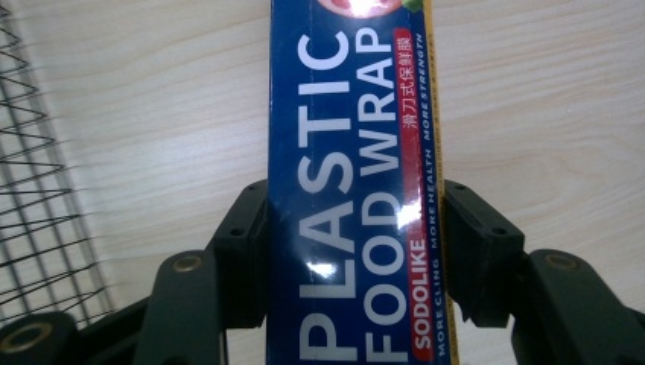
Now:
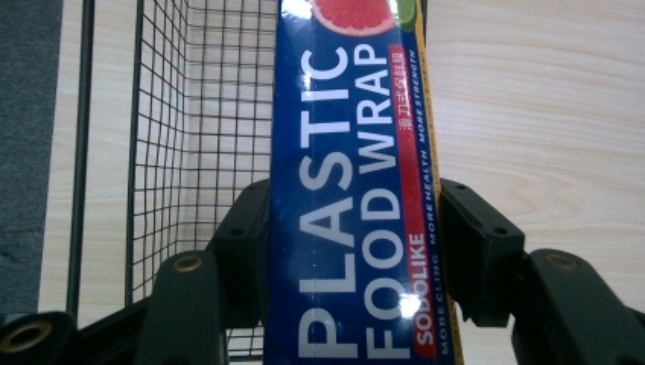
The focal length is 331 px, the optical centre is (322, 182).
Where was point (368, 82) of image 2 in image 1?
moved
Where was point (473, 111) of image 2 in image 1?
[224, 139]
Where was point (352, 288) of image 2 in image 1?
moved
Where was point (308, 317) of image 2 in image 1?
moved
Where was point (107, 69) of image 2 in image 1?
out of view
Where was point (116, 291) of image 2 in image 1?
out of view
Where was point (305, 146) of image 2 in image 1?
moved
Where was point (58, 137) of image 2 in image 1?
out of view
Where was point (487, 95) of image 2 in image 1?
[236, 106]
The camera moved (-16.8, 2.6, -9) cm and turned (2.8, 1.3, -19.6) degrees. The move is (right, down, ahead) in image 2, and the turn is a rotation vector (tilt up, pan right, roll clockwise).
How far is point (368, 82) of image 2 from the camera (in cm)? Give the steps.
In image 1: it moved, so can't triangulate
Depth ≈ 8.8 cm
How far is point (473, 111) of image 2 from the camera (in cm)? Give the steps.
In image 1: (224, 139)
Lens distortion: small
Without the rotation = (224, 139) rotated by (-2.8, -1.3, 19.6) degrees = (234, 123)
Disparity in x = 234 - 473 = -239 px
Pixels from centre = 234 - 322 = -88 px
Depth = (focal length × move right - pixels from centre × move ahead) / disparity = (331 × (-16.8) - (-88) × (-9)) / (-239) = (-5560.8 - 792) / (-239) = -6352.8 / (-239) = 26.6 cm
